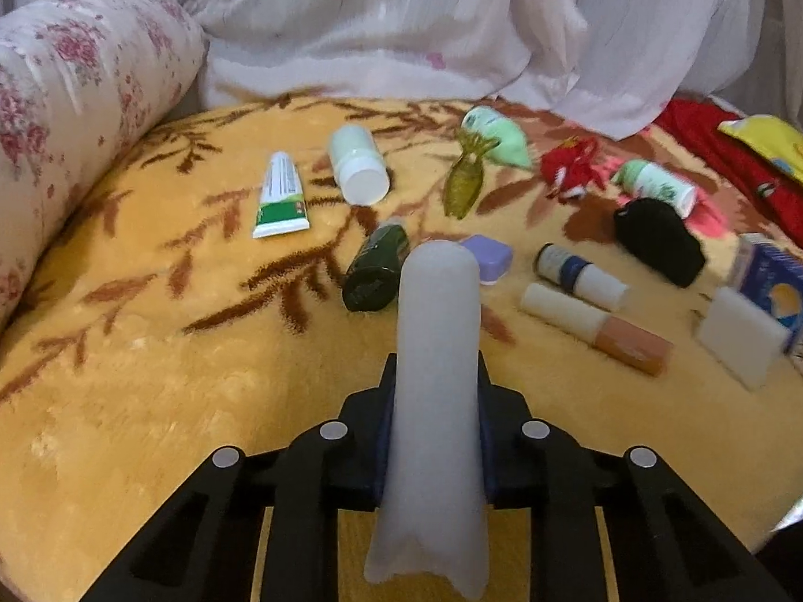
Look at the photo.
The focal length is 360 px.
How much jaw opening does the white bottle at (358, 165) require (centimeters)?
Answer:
Around 3.9 centimeters, I'd say.
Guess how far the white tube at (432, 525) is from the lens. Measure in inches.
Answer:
It's 2.6 inches away.
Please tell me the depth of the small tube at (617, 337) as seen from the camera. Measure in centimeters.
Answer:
I'd say 14.9 centimeters.
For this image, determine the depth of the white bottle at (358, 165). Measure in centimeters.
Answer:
Around 24.4 centimeters.
